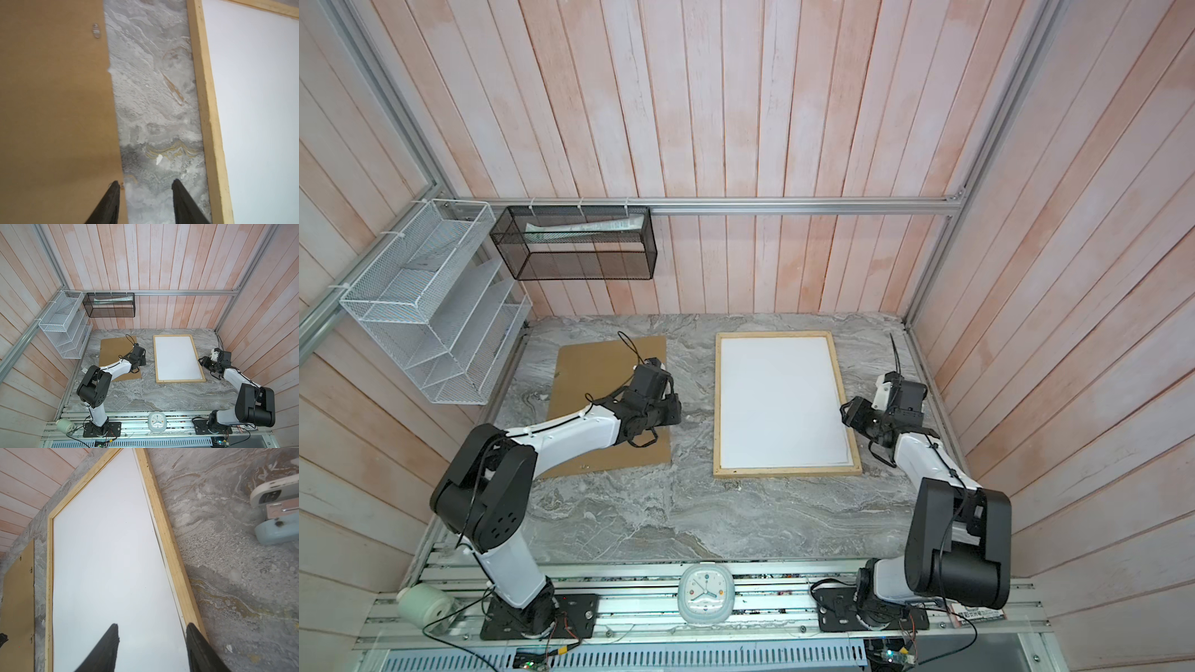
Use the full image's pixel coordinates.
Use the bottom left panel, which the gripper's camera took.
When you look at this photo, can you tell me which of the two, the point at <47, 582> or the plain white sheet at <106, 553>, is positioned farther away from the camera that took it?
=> point at <47, 582>
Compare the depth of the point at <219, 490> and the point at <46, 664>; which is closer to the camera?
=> point at <219, 490>
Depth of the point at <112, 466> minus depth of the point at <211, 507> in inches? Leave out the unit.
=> 4.4
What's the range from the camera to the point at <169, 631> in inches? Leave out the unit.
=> 6.4
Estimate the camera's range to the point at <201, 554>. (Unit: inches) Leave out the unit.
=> 6.3
